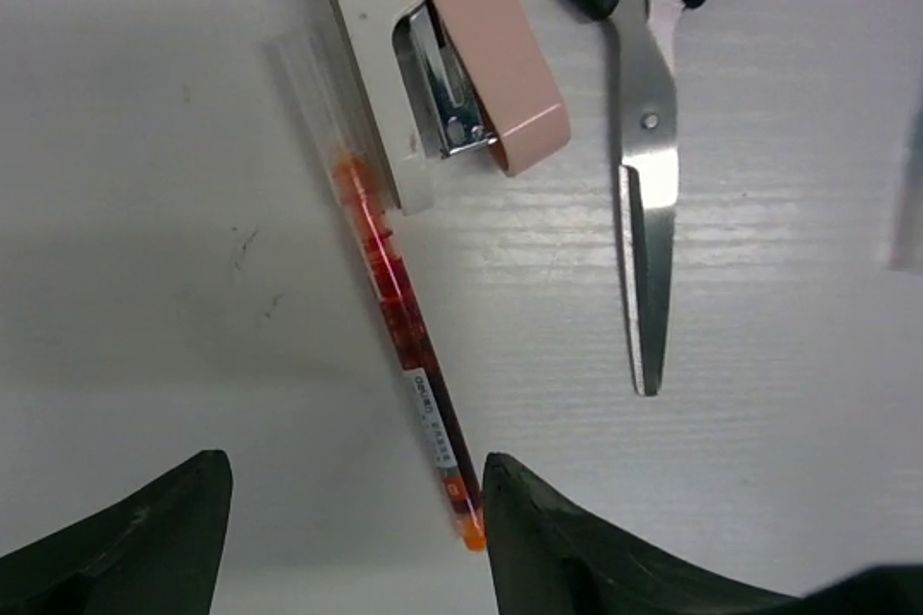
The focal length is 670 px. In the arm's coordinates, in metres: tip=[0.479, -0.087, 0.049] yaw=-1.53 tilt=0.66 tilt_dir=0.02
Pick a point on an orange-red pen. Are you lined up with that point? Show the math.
Orange-red pen: at (401, 304)
Where the gripper would land if lowered vertically: (356, 417)
Error right in the picture ≈ 0.011 m
Error up in the picture ≈ 0.033 m
Picture right, in the arm's axes = (cos(yaw), sin(yaw)) = (cos(-1.53), sin(-1.53)) = (0.041, -0.999)
Picture up, in the arm's axes = (-sin(yaw), cos(yaw)) = (0.999, 0.041)
Move = error right · picture right + error up · picture up = 0.011 · (0.041, -0.999) + 0.033 · (0.999, 0.041) = (0.033, -0.010) m
Goal = tip + move = (0.479, -0.087) + (0.033, -0.010) = (0.512, -0.097) m
Distance to move = √(0.033² + (-0.010)²) = 0.034 m
Lined up (within 0.02 m)? 0.034 ≥ 0.02, so no
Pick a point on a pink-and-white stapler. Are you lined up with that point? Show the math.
Pink-and-white stapler: at (452, 73)
Where the gripper would land if lowered vertically: (356, 417)
Error right in the picture ≈ 0.022 m
Error up in the picture ≈ 0.084 m
Picture right, in the arm's axes = (cos(yaw), sin(yaw)) = (cos(-1.53), sin(-1.53)) = (0.041, -0.999)
Picture up, in the arm's axes = (-sin(yaw), cos(yaw)) = (0.999, 0.041)
Move = error right · picture right + error up · picture up = 0.022 · (0.041, -0.999) + 0.084 · (0.999, 0.041) = (0.085, -0.019) m
Goal = tip + move = (0.479, -0.087) + (0.085, -0.019) = (0.564, -0.106) m
Distance to move = √(0.085² + (-0.019)²) = 0.087 m
Lined up (within 0.02 m)? 0.087 ≥ 0.02, so no
